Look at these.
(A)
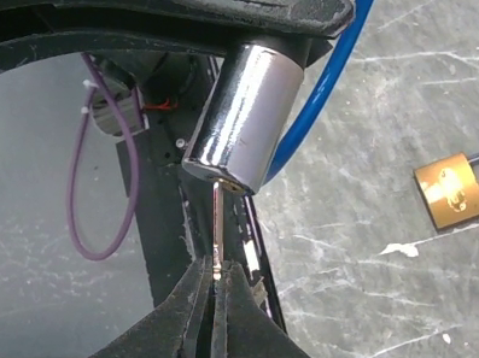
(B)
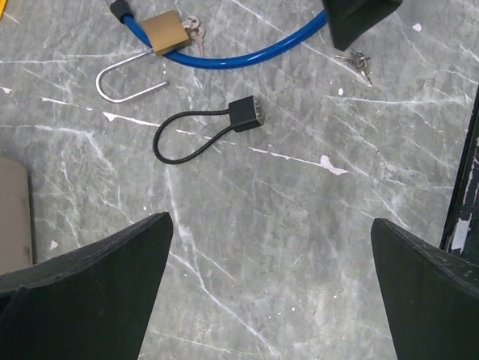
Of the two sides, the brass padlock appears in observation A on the right.
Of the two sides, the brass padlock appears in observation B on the left.
